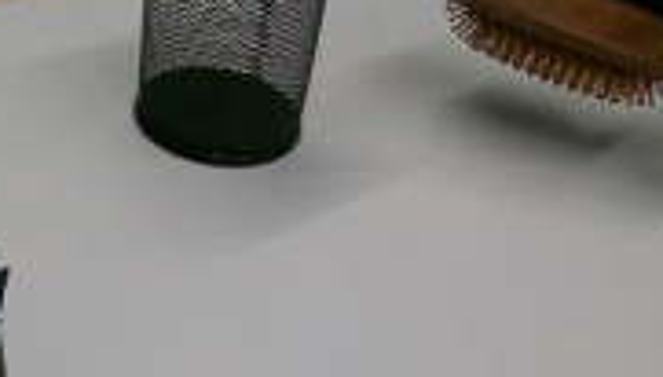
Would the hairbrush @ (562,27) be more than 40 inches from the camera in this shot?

nope

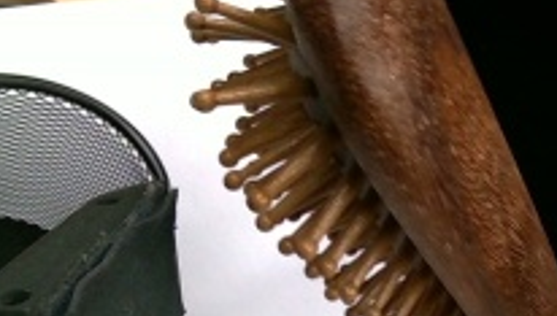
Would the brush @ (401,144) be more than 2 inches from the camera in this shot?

yep

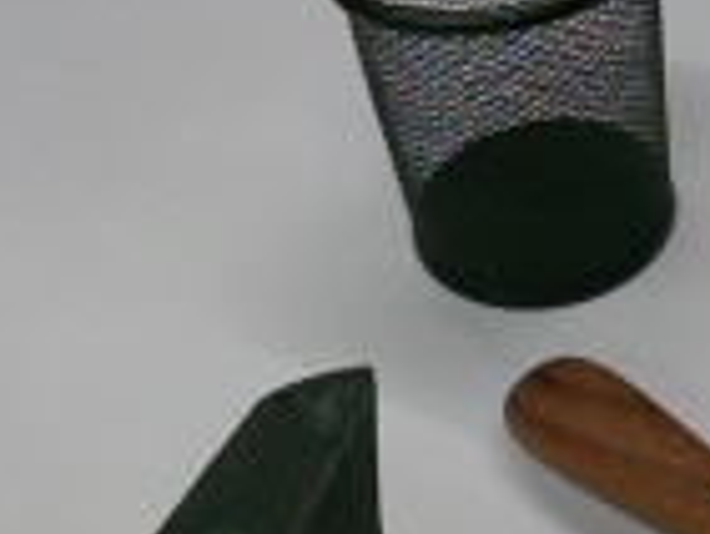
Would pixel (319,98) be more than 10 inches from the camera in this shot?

yep

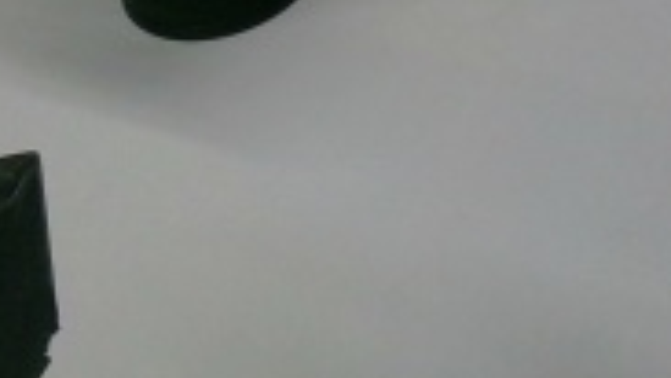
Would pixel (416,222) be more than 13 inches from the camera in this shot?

nope

